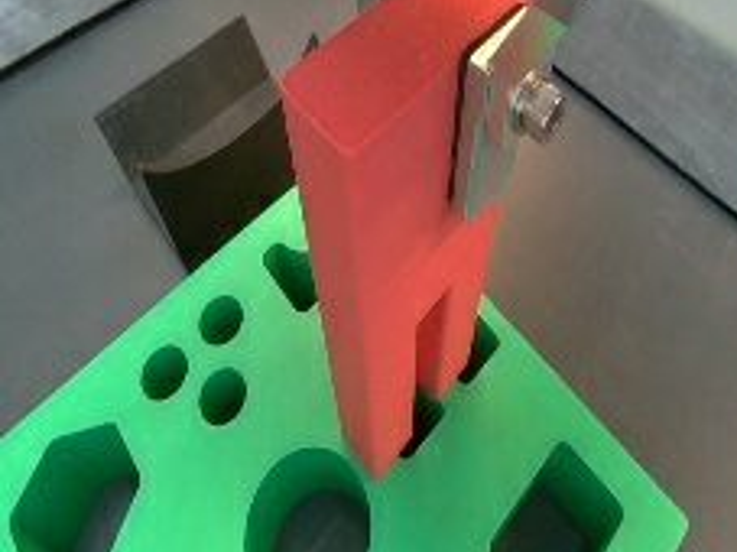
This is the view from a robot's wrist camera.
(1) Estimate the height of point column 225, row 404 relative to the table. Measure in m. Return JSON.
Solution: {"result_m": 0.029}
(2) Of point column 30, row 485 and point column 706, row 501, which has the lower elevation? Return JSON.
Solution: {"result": "point column 706, row 501"}
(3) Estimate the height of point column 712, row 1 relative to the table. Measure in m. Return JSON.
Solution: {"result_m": 0.236}
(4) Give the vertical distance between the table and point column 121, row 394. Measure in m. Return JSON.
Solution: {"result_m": 0.049}
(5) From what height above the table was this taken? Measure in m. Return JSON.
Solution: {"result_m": 0.274}
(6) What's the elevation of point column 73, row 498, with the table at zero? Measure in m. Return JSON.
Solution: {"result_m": 0.020}
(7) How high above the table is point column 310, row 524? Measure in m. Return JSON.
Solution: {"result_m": 0.000}
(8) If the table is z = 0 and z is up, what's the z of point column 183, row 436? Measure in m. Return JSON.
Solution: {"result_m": 0.050}
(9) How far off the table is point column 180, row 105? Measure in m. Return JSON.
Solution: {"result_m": 0.021}
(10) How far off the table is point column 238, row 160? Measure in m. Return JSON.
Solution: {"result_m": 0.044}
